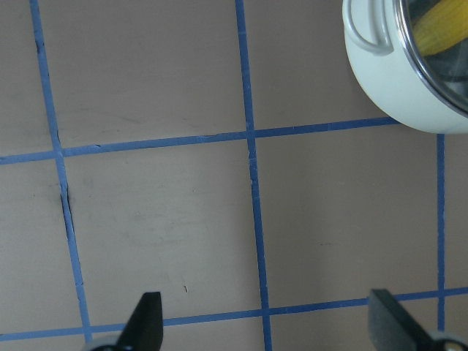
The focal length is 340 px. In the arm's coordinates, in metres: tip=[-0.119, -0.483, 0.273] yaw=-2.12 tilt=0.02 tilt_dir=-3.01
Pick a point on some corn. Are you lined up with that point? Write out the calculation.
Corn: pixel (442, 27)
Where the gripper would land: (242, 194)
Gap right in the image: about 0.193 m
Gap up in the image: about 0.180 m
Image right, in the arm's axes = (cos(yaw), sin(yaw)) = (cos(-2.12), sin(-2.12)) = (-0.522, -0.853)
Image up, in the arm's axes = (-sin(yaw), cos(yaw)) = (0.853, -0.522)
Move = gap right * image right + gap up * image up = 0.193 * (-0.522, -0.853) + 0.180 * (0.853, -0.522) = (0.053, -0.259) m
Target = tip + move = (-0.119, -0.483) + (0.053, -0.259) = (-0.066, -0.742) m
Length of the move = sqrt(0.053^2 + (-0.259)^2) = 0.264 m
Lined up (within 0.02 m)? 0.264 >= 0.02, so no
